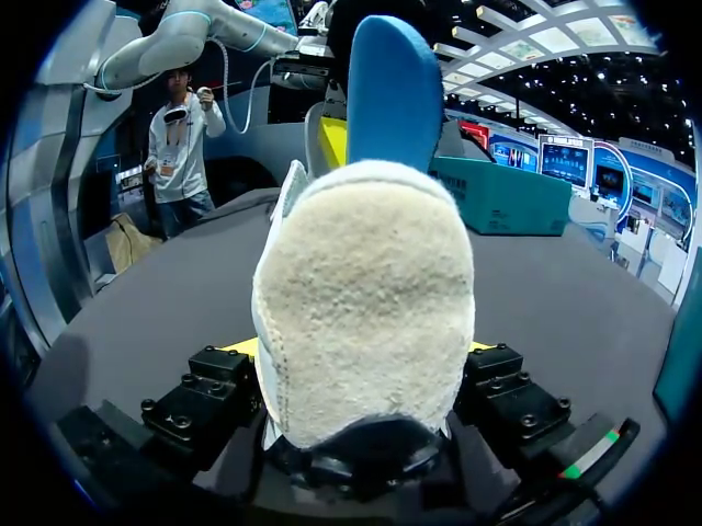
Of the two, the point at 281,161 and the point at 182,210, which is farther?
the point at 281,161

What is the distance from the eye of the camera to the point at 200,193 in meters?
1.156

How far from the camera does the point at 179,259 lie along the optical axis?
27.8 cm

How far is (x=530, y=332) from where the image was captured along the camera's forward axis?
0.510 ft

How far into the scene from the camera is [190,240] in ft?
1.141

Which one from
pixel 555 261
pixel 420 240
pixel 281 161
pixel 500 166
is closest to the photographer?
pixel 420 240

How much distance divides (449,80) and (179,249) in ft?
21.365

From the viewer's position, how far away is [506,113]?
4.402m

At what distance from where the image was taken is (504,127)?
14.688ft

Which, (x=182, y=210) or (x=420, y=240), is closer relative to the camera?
(x=420, y=240)

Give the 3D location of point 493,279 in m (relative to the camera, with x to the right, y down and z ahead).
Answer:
(0.166, 0.034, 0.245)

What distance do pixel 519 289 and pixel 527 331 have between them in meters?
0.080

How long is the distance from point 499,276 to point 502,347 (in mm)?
218

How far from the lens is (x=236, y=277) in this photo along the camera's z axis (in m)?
0.241

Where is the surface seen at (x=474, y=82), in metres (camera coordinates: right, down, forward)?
(3.032, -4.335, 4.177)

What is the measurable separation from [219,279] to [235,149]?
256.6 cm

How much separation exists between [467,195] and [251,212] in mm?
501

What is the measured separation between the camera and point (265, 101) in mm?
2080

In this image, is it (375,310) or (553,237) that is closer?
(375,310)

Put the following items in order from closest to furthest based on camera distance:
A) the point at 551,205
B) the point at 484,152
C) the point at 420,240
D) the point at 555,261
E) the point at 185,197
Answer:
the point at 420,240
the point at 555,261
the point at 551,205
the point at 185,197
the point at 484,152

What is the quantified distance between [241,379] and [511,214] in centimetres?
49.0

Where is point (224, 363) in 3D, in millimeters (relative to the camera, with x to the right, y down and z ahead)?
(-46, 39, 65)

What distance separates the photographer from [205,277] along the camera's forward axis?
9.26 inches
